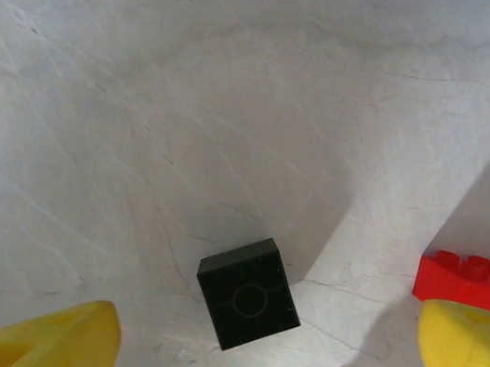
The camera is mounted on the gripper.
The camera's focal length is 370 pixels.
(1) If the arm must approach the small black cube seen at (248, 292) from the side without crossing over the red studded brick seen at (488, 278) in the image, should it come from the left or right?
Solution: left
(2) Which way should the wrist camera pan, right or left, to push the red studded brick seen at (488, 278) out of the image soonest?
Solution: left
